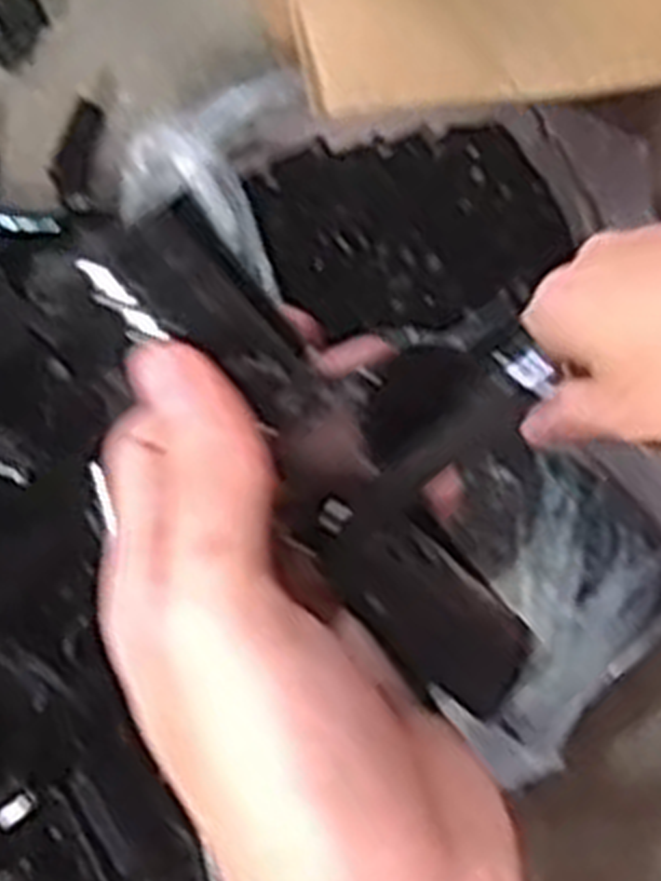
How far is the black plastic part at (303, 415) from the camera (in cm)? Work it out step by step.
Endpoints: (107, 226), (495, 715)
True size ~ 13.7 cm
Size in pixels = sqrt((495 - 107)**2 + (715 - 226)**2) = 624 px
Focal length ~ 1490 px
Distance from the camera = focal length * true size / size in pixels = 1490 * 13.7 / 624 = 32.7 cm
